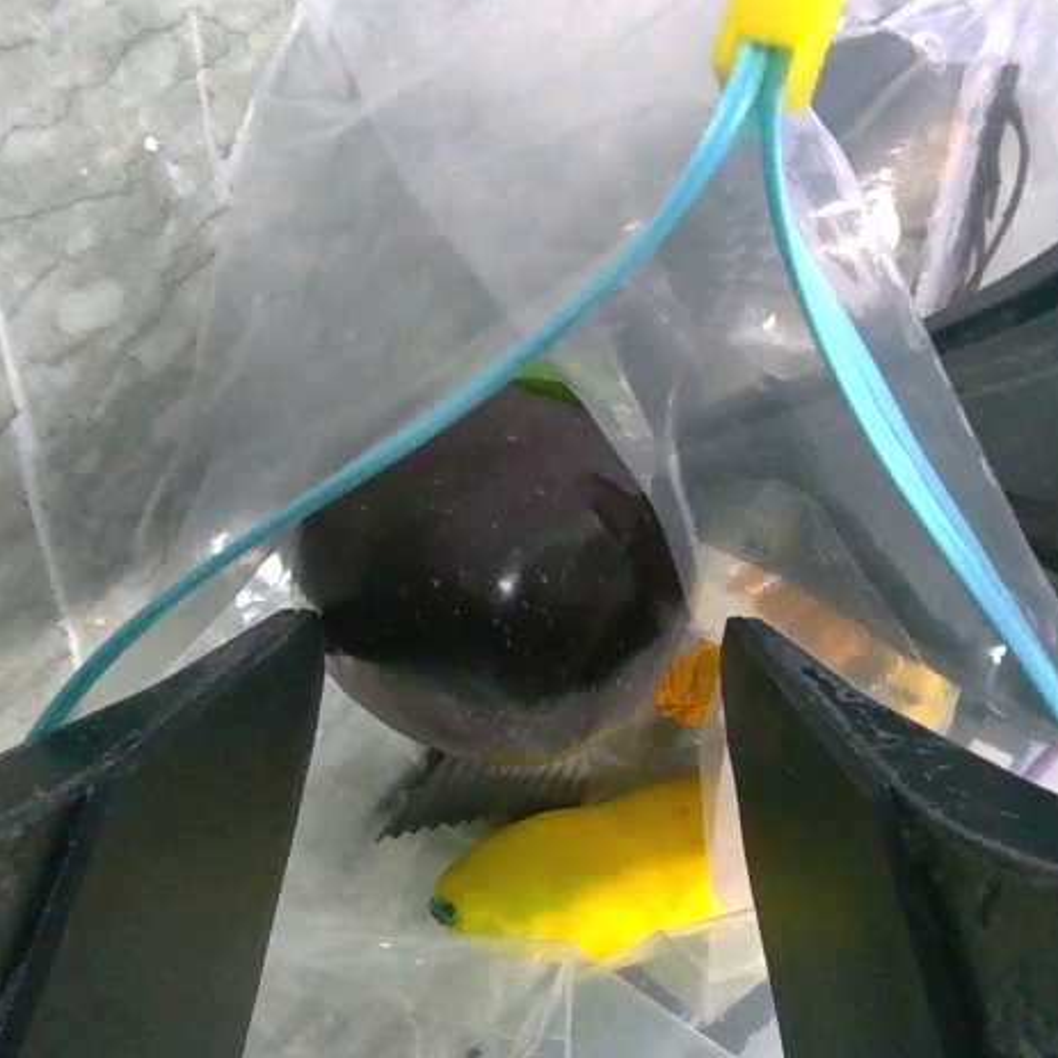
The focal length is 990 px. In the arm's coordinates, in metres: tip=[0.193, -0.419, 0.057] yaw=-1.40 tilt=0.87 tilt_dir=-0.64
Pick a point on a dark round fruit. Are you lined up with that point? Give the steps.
Dark round fruit: at (485, 572)
Where the gripper would land if lowered vertically: (519, 631)
Error right in the picture ~ -0.008 m
Error up in the picture ~ 0.013 m
Picture right, in the arm's axes = (cos(yaw), sin(yaw)) = (cos(-1.40), sin(-1.40)) = (0.170, -0.985)
Picture up, in the arm's axes = (-sin(yaw), cos(yaw)) = (0.985, 0.170)
Move = error right * picture right + error up * picture up = -0.008 * (0.170, -0.985) + 0.013 * (0.985, 0.170) = (0.011, 0.010) m
Target = tip + move = (0.193, -0.419) + (0.011, 0.010) = (0.204, -0.409) m
Length of the move = sqrt(0.011**2 + 0.010**2) = 0.015 m
Lined up (within 0.02 m)? 0.015 < 0.02, so yes
